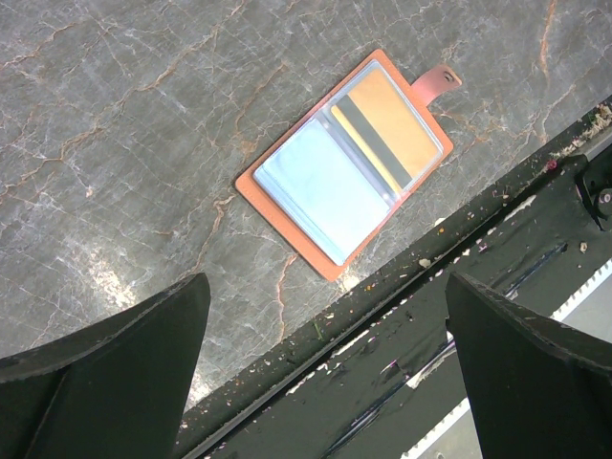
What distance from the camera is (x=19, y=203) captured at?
261mm

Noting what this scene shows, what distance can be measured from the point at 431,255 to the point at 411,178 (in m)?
0.082

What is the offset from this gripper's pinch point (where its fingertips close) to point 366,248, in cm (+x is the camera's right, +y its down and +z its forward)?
(4.1, -0.4, 18.2)

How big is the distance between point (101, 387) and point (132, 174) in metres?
0.221

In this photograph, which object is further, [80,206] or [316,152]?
[316,152]

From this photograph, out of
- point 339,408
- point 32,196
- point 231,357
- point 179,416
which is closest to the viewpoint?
point 179,416

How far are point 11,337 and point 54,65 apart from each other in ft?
0.553

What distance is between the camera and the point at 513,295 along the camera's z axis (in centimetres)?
37.1

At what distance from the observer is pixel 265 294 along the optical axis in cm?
30.9

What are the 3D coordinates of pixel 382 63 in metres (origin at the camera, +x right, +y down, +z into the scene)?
(0.060, -0.131, 0.322)

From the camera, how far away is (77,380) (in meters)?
0.074

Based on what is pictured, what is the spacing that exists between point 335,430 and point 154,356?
0.265 metres

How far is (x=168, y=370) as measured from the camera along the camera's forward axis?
0.113 m

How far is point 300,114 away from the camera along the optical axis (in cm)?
30.9

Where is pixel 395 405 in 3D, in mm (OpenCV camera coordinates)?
(75, 148, 341)

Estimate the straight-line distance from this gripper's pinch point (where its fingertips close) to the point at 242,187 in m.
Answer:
0.162

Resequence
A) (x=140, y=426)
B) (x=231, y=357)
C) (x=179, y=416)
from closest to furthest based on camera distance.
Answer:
(x=140, y=426), (x=179, y=416), (x=231, y=357)

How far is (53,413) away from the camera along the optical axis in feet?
0.223

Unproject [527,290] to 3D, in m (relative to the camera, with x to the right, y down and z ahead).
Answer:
(0.210, 0.058, 0.378)

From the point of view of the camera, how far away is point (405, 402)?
0.344 metres

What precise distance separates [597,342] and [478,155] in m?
0.306

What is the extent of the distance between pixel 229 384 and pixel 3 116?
22.8 centimetres

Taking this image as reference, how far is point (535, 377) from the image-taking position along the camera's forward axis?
82 millimetres

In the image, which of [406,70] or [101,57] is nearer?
[101,57]

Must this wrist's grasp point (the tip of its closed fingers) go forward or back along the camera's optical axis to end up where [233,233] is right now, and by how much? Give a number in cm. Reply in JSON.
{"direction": "forward", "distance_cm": 15.0}

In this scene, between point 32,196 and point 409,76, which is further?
point 409,76

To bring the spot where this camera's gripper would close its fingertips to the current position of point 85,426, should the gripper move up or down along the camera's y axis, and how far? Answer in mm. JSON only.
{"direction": "down", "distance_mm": 17}
